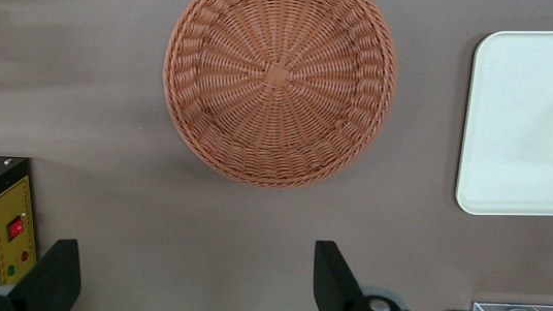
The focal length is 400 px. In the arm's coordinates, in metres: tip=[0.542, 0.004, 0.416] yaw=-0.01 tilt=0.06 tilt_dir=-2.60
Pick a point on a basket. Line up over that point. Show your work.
Basket: pixel (279, 71)
Going straight down, the gripper lands at: (233, 99)
Error right in the picture ≈ 0.064 m
Error up in the picture ≈ 0.039 m
Picture right, in the arm's axes = (cos(yaw), sin(yaw)) = (cos(-0.01), sin(-0.01)) = (1.000, -0.010)
Picture up, in the arm's axes = (-sin(yaw), cos(yaw)) = (0.010, 1.000)
Move = error right * picture right + error up * picture up = 0.064 * (1.000, -0.010) + 0.039 * (0.010, 1.000) = (0.064, 0.038) m
Goal = tip + move = (0.542, 0.004) + (0.064, 0.038) = (0.606, 0.042) m
Length of the move = sqrt(0.064^2 + 0.038^2) = 0.074 m
Already lined up (within 0.02 m)? 0.074 >= 0.02, so no
